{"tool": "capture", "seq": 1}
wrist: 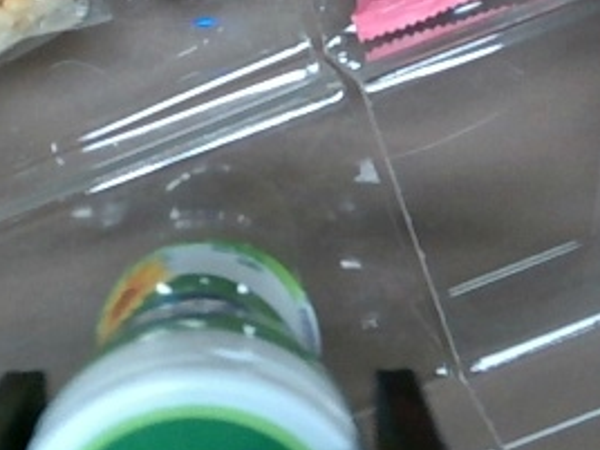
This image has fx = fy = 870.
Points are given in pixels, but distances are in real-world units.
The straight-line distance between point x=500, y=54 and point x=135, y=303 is 162 mm.
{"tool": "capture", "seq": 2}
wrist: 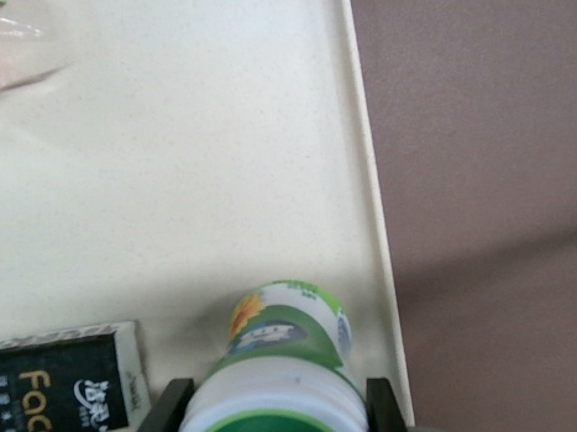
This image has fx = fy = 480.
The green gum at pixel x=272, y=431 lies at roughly 118 mm from the camera.
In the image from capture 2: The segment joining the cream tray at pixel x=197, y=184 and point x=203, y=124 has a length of 26 mm.
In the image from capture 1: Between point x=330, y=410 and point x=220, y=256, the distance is 71 mm.
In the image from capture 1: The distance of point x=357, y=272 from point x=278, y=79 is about 70 mm.
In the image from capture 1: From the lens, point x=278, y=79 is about 280 mm away.
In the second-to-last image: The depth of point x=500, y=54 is 284 mm.
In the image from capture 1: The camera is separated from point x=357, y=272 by 295 mm.
